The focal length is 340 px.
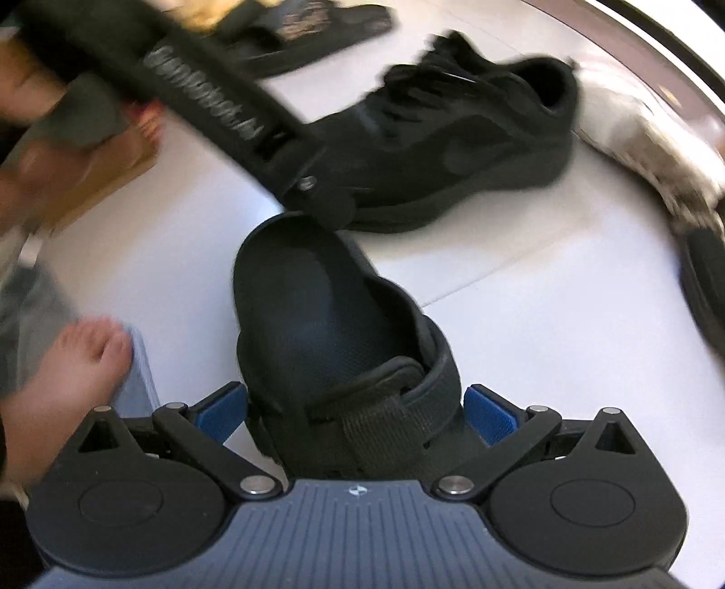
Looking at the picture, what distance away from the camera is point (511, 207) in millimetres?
267

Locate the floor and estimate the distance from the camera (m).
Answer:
[521,326], 0.230 m

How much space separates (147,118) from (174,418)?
396 mm

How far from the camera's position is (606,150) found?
10.63 inches

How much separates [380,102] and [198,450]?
0.243 meters

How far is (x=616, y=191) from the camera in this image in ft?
0.888

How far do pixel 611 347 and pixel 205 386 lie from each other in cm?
32.4

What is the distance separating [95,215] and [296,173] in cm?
39.1

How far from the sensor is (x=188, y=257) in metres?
0.269

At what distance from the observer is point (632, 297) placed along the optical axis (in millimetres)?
230

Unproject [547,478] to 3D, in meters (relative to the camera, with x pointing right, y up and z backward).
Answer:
(0.038, -0.034, -0.053)

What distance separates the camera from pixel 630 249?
0.246 meters

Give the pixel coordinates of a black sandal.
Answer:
[317, 326]

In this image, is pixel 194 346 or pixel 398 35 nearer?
pixel 194 346

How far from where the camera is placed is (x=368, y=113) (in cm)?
22.1

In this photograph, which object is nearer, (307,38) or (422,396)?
(422,396)

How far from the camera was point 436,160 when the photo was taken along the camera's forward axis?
218 millimetres

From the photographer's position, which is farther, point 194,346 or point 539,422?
point 194,346

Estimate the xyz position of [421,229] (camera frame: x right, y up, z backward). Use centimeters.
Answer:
(4.9, 6.3, -26.2)
